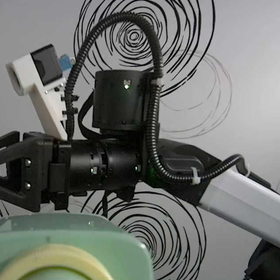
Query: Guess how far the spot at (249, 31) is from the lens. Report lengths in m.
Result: 0.797 m.
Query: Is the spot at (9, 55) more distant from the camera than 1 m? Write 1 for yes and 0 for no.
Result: 0
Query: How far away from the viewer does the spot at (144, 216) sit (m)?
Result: 0.765 m.
